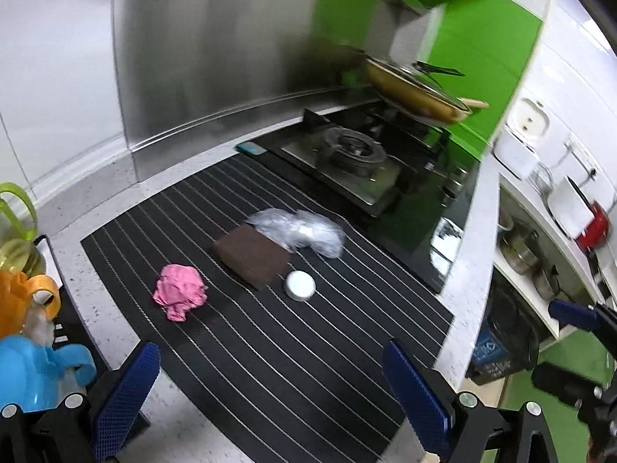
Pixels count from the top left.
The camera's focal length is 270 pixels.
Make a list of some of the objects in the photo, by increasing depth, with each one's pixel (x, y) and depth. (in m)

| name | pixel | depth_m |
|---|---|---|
| pink crumpled cloth | [180, 289] | 0.249 |
| brown sponge | [253, 256] | 0.289 |
| white round cap | [299, 285] | 0.295 |
| clear plastic bag | [302, 228] | 0.314 |
| black gas stove | [401, 181] | 0.421 |
| frying pan | [419, 96] | 0.474 |

